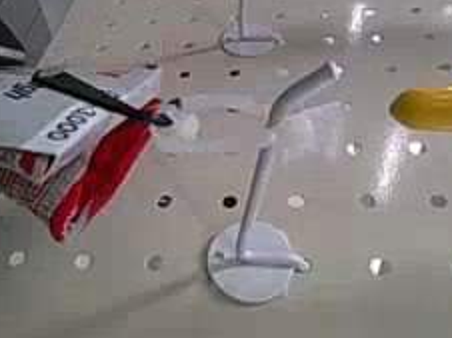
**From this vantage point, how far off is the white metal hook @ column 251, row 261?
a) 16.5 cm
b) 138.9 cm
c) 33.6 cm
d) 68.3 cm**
a)

